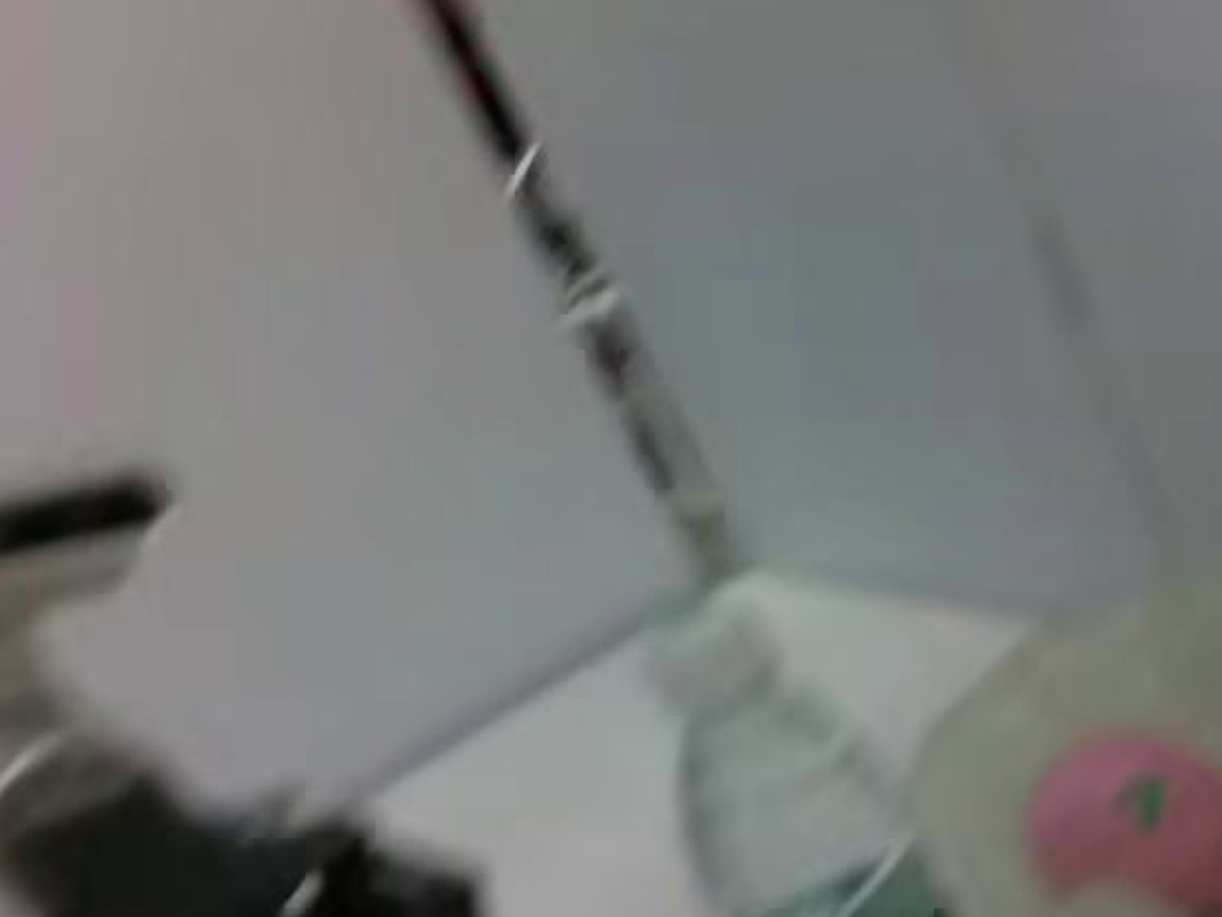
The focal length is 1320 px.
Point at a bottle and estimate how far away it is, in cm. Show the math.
Location: (812, 872)
Edges: (705, 886), (903, 804)
Size in pixels = sqrt((903 - 705)^2 + (886 - 804)^2) = 214 px
Actual size ≈ 5.7 cm
Depth = focal length * actual size / size in pixels = 1320 * 5.7 / 214 = 35.2 cm
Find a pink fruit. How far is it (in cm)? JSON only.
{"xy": [1131, 808], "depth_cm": 41.1}
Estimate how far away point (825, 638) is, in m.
0.779
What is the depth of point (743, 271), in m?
0.726
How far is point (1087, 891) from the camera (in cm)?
36.9
